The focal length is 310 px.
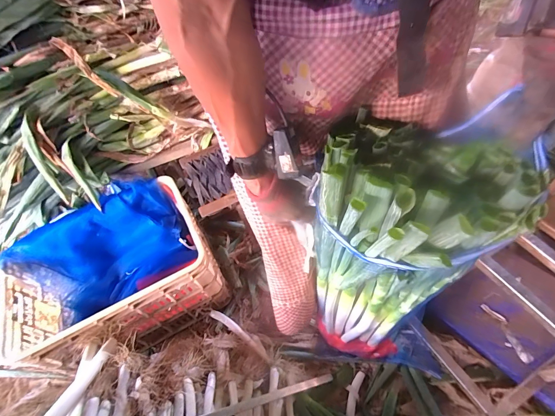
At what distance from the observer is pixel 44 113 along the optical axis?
0.869m

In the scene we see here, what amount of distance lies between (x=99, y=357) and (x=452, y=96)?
894 millimetres

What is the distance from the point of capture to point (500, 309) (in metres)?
0.824

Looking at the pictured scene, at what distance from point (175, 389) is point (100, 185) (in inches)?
24.40

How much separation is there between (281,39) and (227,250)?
81.8cm

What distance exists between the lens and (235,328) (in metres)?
0.906

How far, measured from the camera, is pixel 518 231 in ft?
1.185

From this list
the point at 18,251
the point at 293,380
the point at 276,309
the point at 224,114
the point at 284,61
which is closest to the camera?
the point at 224,114

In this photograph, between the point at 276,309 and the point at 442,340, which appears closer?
the point at 276,309

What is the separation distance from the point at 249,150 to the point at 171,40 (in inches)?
5.83

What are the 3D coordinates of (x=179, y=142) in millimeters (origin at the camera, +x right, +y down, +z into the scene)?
(-315, -210, 1010)

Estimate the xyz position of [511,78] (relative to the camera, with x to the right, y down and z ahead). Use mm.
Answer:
(827, -456, 1138)

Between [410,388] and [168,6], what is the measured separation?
0.962 m

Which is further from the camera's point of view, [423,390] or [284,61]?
[423,390]

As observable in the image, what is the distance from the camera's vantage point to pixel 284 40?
379mm

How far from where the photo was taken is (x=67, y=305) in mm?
1016

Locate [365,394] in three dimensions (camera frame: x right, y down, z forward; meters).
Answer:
(0.237, 0.505, 0.826)

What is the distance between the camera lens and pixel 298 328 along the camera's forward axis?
30.02 inches

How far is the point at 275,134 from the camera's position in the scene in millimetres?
398

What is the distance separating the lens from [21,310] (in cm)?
85.8

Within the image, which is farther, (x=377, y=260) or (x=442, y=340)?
(x=442, y=340)

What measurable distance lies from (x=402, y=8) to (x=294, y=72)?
0.130m

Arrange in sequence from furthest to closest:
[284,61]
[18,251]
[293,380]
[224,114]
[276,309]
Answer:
[18,251] > [293,380] > [276,309] > [284,61] > [224,114]
